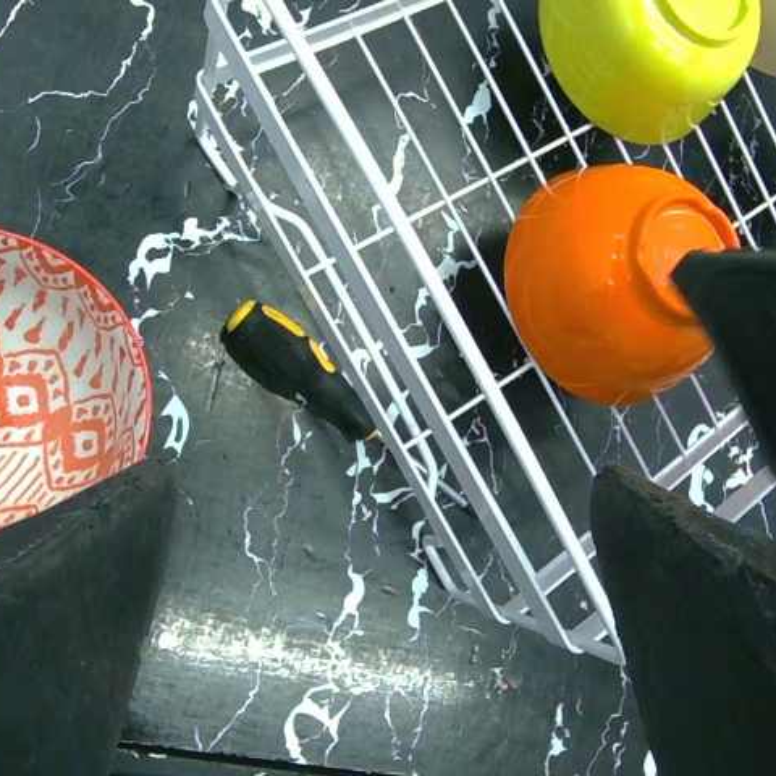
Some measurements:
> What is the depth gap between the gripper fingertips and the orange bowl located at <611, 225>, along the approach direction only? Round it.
Roughly 0.16m.
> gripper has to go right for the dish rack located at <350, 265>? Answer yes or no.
no
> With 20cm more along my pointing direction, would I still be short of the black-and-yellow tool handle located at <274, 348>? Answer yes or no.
no
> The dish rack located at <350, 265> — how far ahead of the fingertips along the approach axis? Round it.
0.10m or so.
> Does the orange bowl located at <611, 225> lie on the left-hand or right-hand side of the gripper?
Going by the photo, right.
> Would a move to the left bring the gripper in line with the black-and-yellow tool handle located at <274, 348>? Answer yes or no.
yes
